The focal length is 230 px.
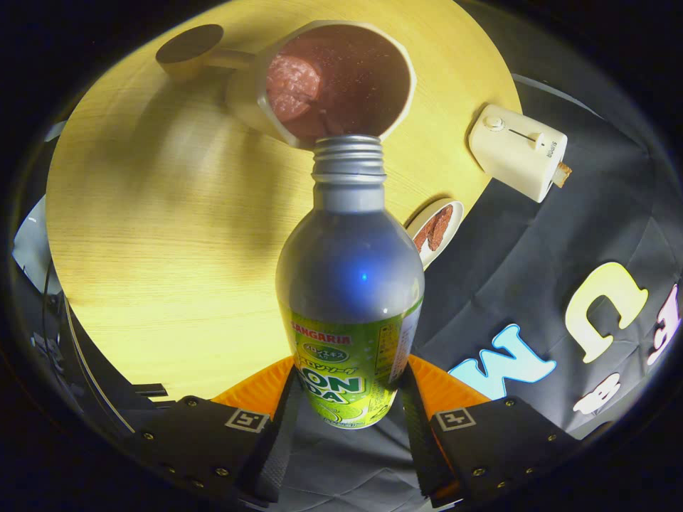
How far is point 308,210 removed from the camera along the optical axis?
27.8 cm

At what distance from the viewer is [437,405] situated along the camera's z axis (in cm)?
7.5

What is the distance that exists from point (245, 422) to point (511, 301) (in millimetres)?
747

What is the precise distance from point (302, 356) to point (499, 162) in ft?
1.424

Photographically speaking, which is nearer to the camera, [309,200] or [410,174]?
[309,200]

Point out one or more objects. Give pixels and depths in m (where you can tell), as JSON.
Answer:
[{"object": "round dark coaster", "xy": [190, 46]}, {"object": "small white plate", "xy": [454, 219], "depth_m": 0.505}, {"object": "white cup", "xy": [334, 78]}, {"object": "silver bottle", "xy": [349, 269], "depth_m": 0.075}, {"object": "cream toaster", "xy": [520, 153], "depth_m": 0.252}, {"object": "round wooden table", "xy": [175, 228], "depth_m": 0.192}]

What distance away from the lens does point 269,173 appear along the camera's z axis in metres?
0.218

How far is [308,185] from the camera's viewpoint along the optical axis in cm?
25.3

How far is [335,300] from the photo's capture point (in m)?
0.075

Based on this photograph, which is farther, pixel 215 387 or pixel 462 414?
pixel 215 387

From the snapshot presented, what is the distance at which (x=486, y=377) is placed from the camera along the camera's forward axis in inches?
22.38

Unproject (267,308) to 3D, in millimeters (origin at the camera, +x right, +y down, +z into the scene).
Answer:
(-119, 96, 352)

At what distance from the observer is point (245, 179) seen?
0.207 metres

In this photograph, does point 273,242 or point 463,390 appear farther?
point 273,242

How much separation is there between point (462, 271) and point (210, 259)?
680 millimetres

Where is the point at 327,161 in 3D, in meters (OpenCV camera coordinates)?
(-0.005, -0.039, 0.077)

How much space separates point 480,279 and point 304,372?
68.7 centimetres

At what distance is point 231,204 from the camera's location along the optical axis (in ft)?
0.710
